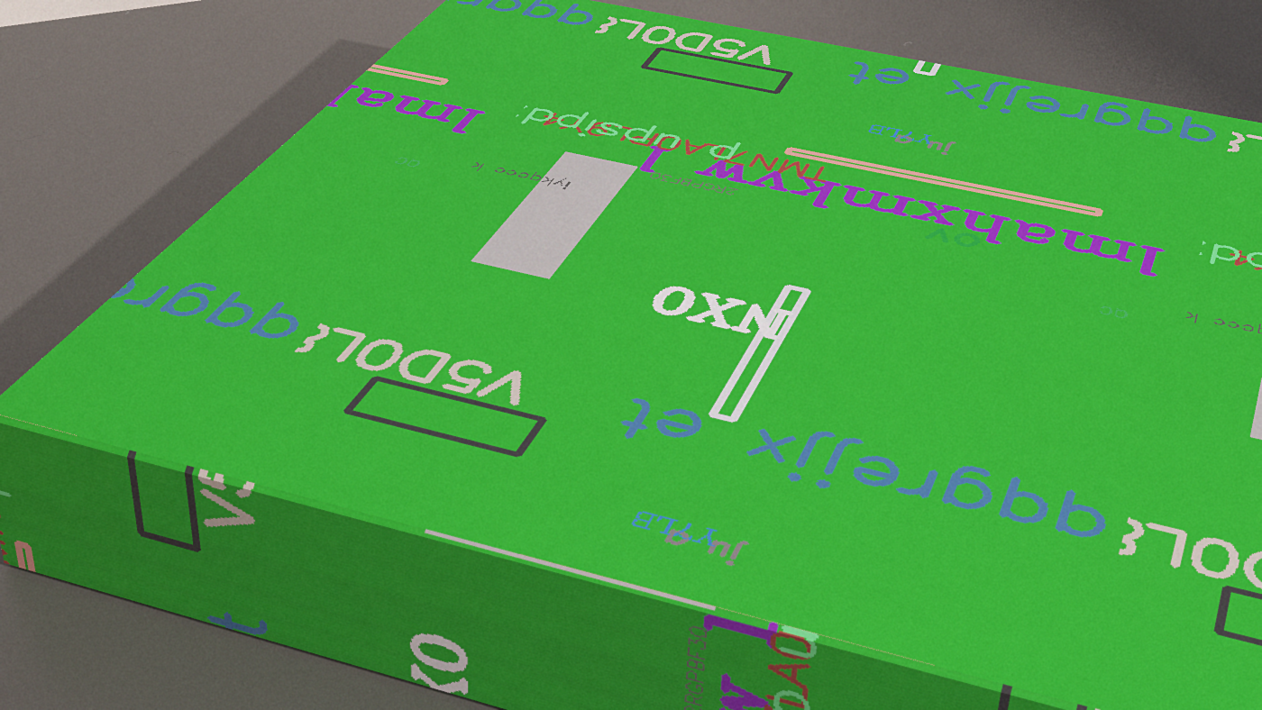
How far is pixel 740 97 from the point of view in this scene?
15.61 inches

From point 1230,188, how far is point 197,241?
7.42 inches

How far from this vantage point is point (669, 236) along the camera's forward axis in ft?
1.151

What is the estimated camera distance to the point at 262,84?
1.517 feet

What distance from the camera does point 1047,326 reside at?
0.330 m

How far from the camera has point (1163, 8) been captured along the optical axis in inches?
20.21

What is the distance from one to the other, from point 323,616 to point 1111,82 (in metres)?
0.262

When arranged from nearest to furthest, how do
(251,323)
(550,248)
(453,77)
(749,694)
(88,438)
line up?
(749,694)
(88,438)
(251,323)
(550,248)
(453,77)

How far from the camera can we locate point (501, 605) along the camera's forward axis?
283 mm

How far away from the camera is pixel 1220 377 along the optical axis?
0.319 metres

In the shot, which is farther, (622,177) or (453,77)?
(453,77)

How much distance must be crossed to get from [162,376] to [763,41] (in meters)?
0.163

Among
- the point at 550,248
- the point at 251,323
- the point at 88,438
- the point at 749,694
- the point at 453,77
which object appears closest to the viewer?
the point at 749,694

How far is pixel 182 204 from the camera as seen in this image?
1.362 ft

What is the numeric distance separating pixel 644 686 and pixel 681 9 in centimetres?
26.0

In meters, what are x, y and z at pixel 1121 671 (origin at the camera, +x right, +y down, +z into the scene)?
(0.064, 0.041, 0.261)

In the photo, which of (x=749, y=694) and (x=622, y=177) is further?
(x=622, y=177)

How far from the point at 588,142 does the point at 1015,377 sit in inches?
4.03

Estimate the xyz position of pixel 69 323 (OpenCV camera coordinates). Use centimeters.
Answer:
(-10.6, -0.6, 37.7)

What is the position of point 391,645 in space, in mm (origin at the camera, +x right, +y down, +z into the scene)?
(-35, 43, 296)

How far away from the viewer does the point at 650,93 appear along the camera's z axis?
0.397 m

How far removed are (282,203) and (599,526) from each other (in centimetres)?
10.7
